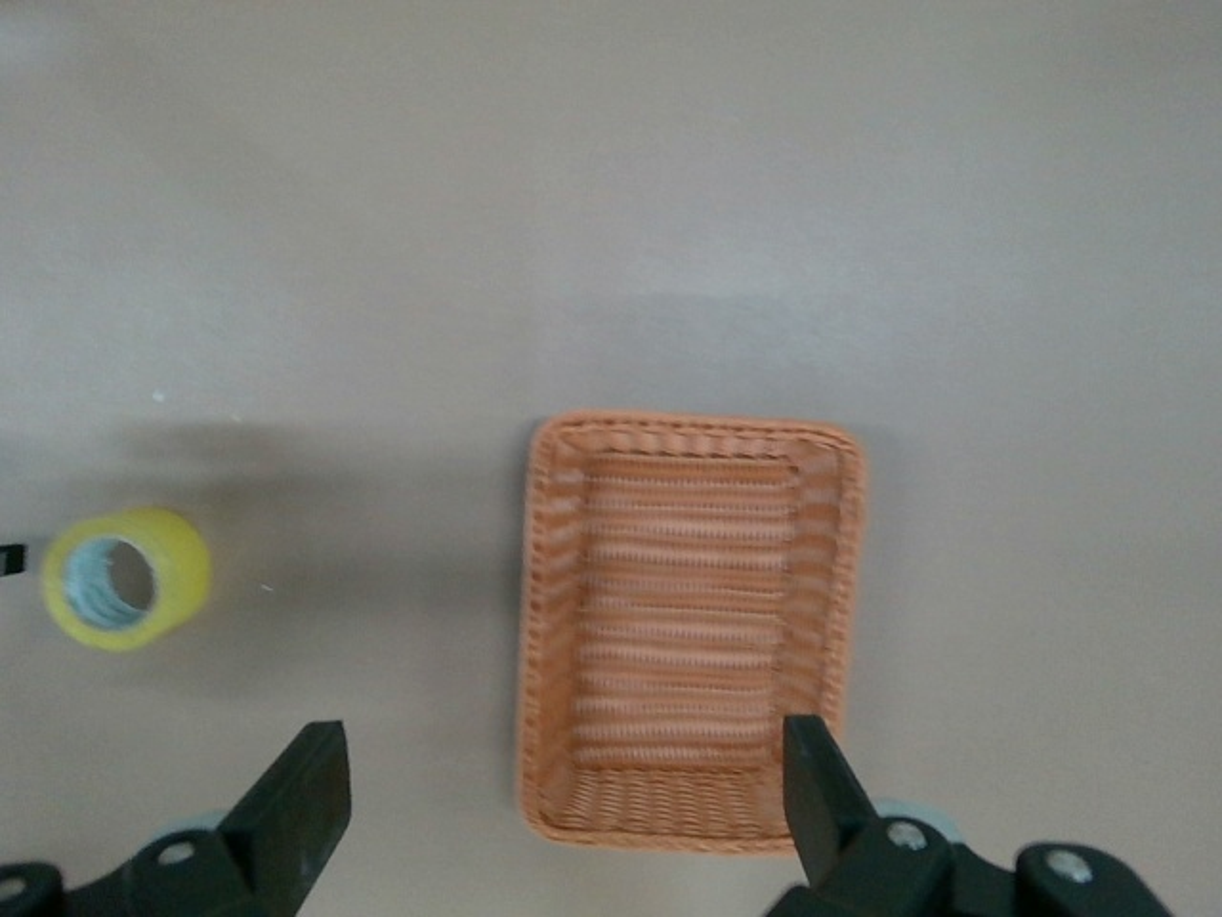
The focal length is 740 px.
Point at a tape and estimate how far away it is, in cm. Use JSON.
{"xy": [86, 606], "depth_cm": 58.4}
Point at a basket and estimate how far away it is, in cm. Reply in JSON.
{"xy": [694, 539], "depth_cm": 60.1}
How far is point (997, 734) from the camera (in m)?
0.614
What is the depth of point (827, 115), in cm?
56.1
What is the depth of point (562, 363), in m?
0.590
